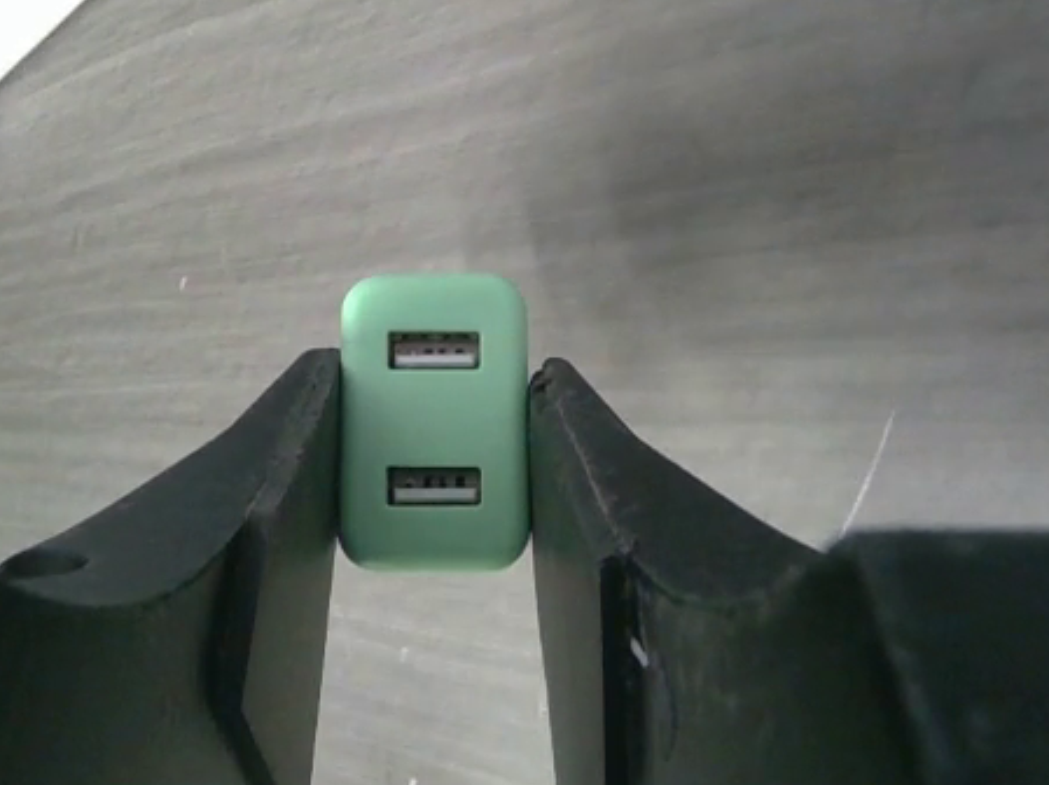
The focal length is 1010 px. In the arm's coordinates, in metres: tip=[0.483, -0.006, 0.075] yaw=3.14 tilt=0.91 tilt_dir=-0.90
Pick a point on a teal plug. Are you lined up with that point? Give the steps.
Teal plug: at (433, 328)
Spot straight below the gripper: (629, 297)
Offset right in the image ≈ 0.009 m, ignoring height (the point only appears left of the landing spot because of the viewpoint)
Offset up in the image ≈ 0.011 m, ignoring height (the point only appears below the landing spot because of the viewpoint)
Image right, in the arm's axes = (cos(yaw), sin(yaw)) = (cos(3.14), sin(3.14)) = (-1.000, 0.002)
Image up, in the arm's axes = (-sin(yaw), cos(yaw)) = (-0.002, -1.000)
Move = offset right · image right + offset up · image up = 0.009 · (-1.000, 0.002) + 0.011 · (-0.002, -1.000) = (-0.009, -0.011) m
New position = tip + move = (0.483, -0.006) + (-0.009, -0.011) = (0.474, -0.017) m
Distance to move = √((-0.009)² + (-0.011)²) = 0.014 m
Lined up (within 0.02 m)? 0.014 < 0.02, so yes
